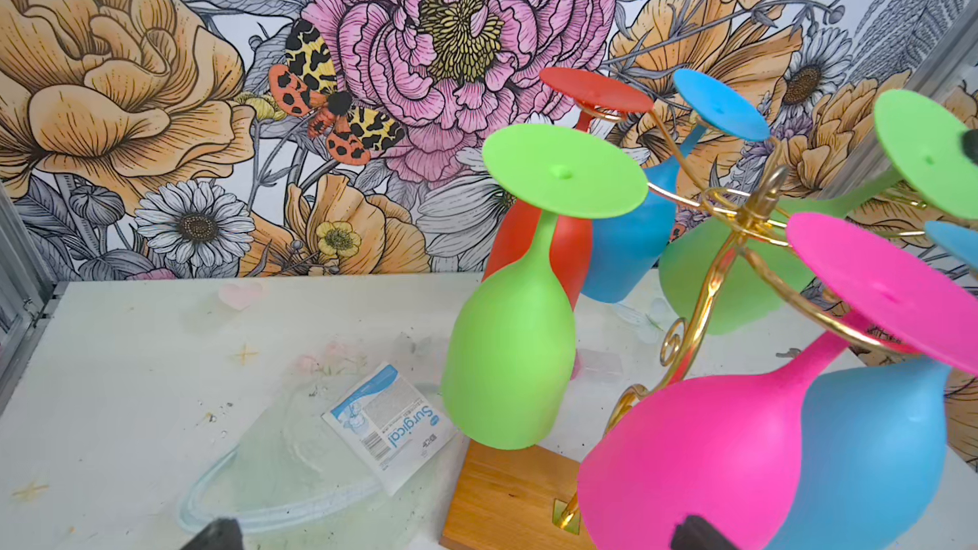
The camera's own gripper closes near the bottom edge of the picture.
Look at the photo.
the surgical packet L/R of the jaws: Left.
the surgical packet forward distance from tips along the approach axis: 29.8 centimetres.
